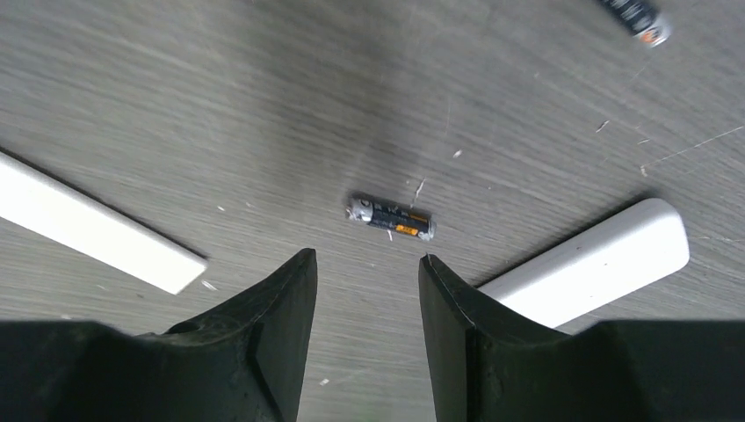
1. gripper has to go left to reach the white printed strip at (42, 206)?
Yes
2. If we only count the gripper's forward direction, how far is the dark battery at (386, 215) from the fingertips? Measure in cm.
2.4 cm more.
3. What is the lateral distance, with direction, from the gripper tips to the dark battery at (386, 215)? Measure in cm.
It's 0.8 cm right.
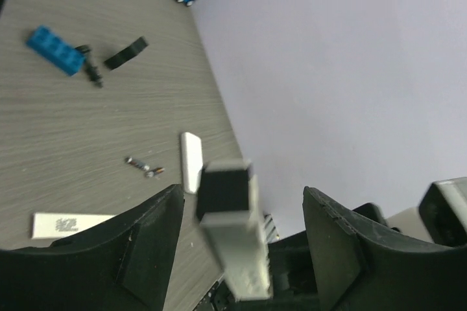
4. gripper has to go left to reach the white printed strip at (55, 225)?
Yes
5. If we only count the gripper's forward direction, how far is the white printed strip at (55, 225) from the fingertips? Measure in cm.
7.0 cm more.
